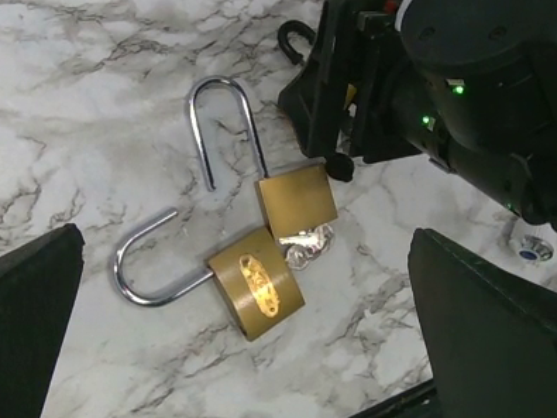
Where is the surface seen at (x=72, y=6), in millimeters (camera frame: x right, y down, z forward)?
(-137, -134, 355)

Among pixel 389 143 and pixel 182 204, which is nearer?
pixel 389 143

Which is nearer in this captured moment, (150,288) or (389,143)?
(389,143)

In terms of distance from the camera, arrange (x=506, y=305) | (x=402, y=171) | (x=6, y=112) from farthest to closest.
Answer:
(x=402, y=171) > (x=6, y=112) > (x=506, y=305)

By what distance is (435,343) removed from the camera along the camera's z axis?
131mm

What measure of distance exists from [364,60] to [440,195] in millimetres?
214

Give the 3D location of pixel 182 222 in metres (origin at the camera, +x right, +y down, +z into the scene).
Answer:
(-0.067, 0.009, 0.387)

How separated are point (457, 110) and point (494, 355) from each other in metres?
0.136

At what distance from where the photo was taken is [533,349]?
0.279 feet

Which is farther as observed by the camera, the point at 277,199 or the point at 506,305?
the point at 277,199

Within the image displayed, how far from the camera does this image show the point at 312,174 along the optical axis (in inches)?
16.34

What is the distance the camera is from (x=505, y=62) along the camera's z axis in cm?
18.9

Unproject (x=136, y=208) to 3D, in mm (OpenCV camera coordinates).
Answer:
(-96, -1, 373)

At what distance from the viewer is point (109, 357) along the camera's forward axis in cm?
36.4

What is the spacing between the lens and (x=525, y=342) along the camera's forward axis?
0.287 ft

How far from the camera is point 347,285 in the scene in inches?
17.51

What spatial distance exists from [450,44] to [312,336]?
0.925 feet

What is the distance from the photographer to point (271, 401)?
0.415 m

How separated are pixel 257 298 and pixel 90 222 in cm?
12.5

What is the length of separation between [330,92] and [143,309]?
0.622 feet

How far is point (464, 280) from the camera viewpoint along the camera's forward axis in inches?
4.41

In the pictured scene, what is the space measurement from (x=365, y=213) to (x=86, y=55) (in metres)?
0.244

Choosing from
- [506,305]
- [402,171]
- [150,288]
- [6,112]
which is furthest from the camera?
[402,171]
